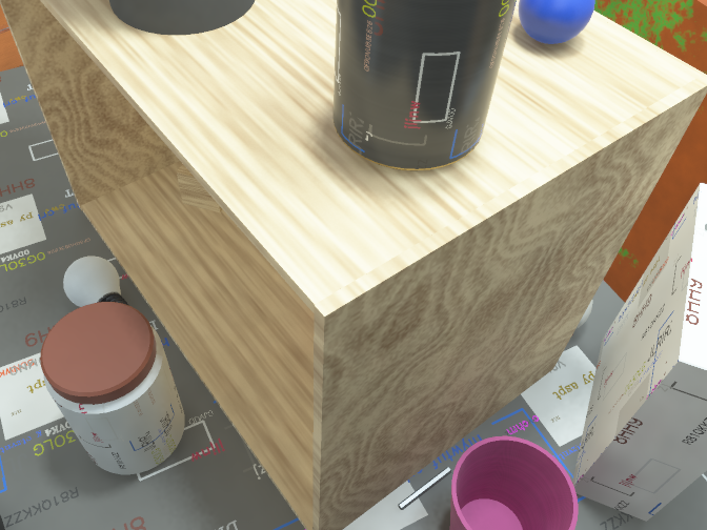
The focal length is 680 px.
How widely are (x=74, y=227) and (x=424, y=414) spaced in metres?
0.43

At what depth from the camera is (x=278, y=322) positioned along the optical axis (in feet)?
2.03

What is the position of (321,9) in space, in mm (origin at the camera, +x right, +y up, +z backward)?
(-19, 151, -402)

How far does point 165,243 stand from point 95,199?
10.2cm

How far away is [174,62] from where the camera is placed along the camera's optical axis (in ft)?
1.20

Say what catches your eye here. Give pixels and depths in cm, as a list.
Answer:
- jar (114, 386): 43.4 cm
- bulb (92, 282): 59.2 cm
- box (691, 354): 38.7 cm

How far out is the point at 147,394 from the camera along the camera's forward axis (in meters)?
0.46

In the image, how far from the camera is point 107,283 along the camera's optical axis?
598mm

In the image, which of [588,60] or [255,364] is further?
[255,364]

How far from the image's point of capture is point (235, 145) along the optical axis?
1.066ft

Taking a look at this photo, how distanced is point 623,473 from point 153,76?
0.41 meters

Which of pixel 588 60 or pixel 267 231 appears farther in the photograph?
pixel 588 60

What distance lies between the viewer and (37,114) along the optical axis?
79.4 centimetres

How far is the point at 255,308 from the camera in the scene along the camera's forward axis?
62.8cm

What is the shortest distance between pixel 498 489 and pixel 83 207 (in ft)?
1.59

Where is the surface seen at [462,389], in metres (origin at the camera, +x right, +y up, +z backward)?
(0.074, -0.085, -0.465)

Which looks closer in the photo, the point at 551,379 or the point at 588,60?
the point at 588,60

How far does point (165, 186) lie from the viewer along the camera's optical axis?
0.72 metres
